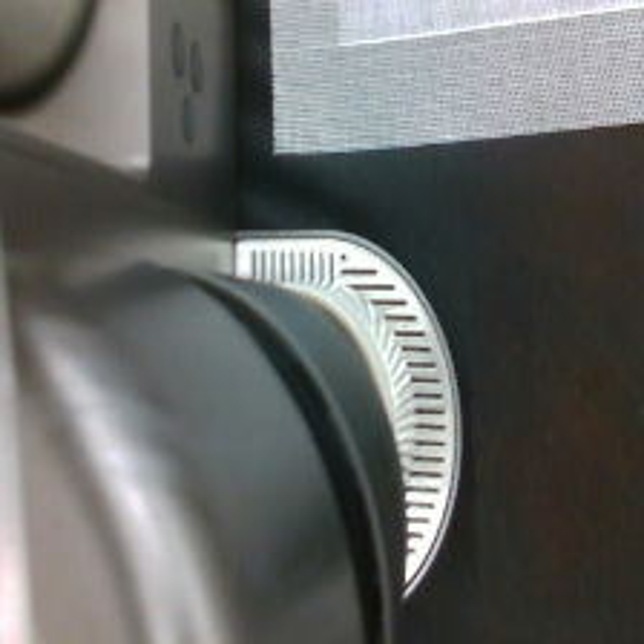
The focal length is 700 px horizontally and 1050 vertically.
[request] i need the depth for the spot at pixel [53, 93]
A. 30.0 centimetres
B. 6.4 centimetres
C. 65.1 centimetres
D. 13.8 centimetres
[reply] A
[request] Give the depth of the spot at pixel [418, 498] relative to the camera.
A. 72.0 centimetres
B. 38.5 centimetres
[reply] B
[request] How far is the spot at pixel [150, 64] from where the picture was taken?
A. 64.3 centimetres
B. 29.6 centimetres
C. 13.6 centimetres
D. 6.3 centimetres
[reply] B
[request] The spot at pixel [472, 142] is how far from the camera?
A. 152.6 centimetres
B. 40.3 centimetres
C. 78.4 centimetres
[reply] B
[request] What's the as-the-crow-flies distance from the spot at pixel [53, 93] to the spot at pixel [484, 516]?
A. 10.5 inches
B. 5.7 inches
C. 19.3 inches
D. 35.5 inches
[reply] A
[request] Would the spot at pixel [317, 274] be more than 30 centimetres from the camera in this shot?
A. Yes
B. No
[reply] A
